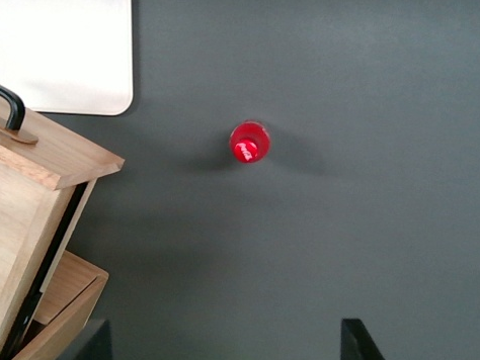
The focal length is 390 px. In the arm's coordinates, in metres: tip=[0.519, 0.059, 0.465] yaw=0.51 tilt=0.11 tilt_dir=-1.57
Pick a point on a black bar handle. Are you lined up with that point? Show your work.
Black bar handle: pixel (17, 110)
Spot straight below the gripper: (258, 157)
Offset right in the image ≈ -0.215 m
Offset up in the image ≈ 0.085 m
Image right, in the arm's axes = (cos(yaw), sin(yaw)) = (cos(0.51), sin(0.51)) = (0.873, 0.488)
Image up, in the arm's axes = (-sin(yaw), cos(yaw)) = (-0.488, 0.873)
Move = offset right · image right + offset up · image up = -0.215 · (0.873, 0.488) + 0.085 · (-0.488, 0.873) = (-0.229, -0.031) m
Goal = tip + move = (0.519, 0.059) + (-0.229, -0.031) = (0.290, 0.028) m
Distance to move = √((-0.229)² + (-0.031)²) = 0.231 m
Lined up (within 0.02 m)? 0.231 ≥ 0.02, so no
